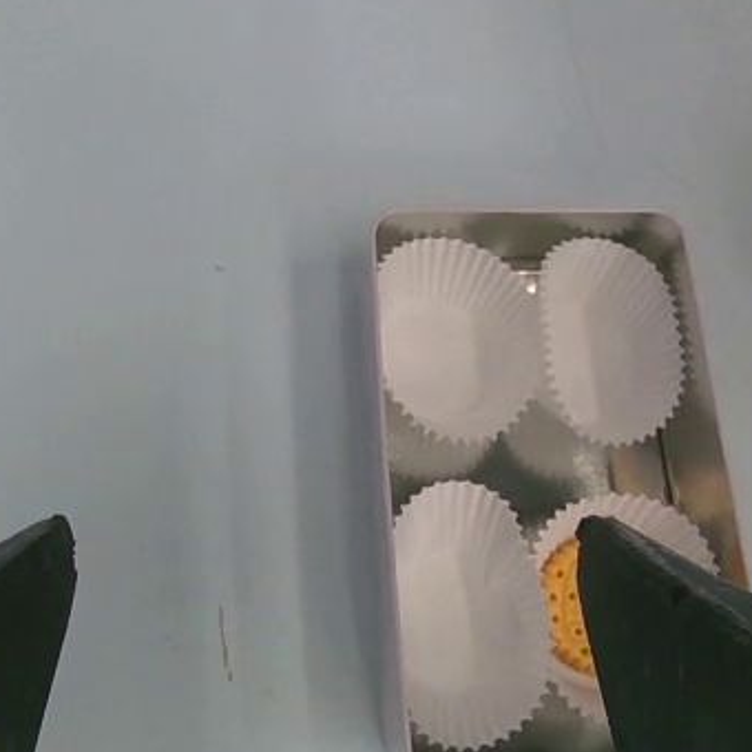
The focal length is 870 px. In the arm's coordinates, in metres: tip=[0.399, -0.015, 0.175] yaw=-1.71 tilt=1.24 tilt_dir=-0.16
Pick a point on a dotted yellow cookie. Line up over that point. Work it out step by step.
Dotted yellow cookie: pixel (558, 576)
Going straight down, the gripper lands at: (304, 651)
Error right in the image ≈ 0.088 m
Error up in the image ≈ 0.023 m
Image right, in the arm's axes = (cos(yaw), sin(yaw)) = (cos(-1.71), sin(-1.71)) = (-0.139, -0.990)
Image up, in the arm's axes = (-sin(yaw), cos(yaw)) = (0.990, -0.139)
Move = error right * image right + error up * image up = 0.088 * (-0.139, -0.990) + 0.023 * (0.990, -0.139) = (0.011, -0.090) m
Goal = tip + move = (0.399, -0.015) + (0.011, -0.090) = (0.410, -0.105) m
Distance to move = sqrt(0.011^2 + (-0.090)^2) = 0.091 m
Lined up before the move (within 0.02 m)? 0.091 >= 0.02, so no
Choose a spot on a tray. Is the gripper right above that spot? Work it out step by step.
Tray: pixel (675, 467)
Going straight down, the gripper lands at: (304, 651)
Error right in the image ≈ 0.131 m
Error up in the image ≈ 0.061 m
Image right, in the arm's axes = (cos(yaw), sin(yaw)) = (cos(-1.71), sin(-1.71)) = (-0.139, -0.990)
Image up, in the arm's axes = (-sin(yaw), cos(yaw)) = (0.990, -0.139)
Move = error right * image right + error up * image up = 0.131 * (-0.139, -0.990) + 0.061 * (0.990, -0.139) = (0.042, -0.138) m
Goal = tip + move = (0.399, -0.015) + (0.042, -0.138) = (0.441, -0.153) m
Distance to move = sqrt(0.042^2 + (-0.138)^2) = 0.144 m
Lined up (within 0.02 m)? 0.144 >= 0.02, so no
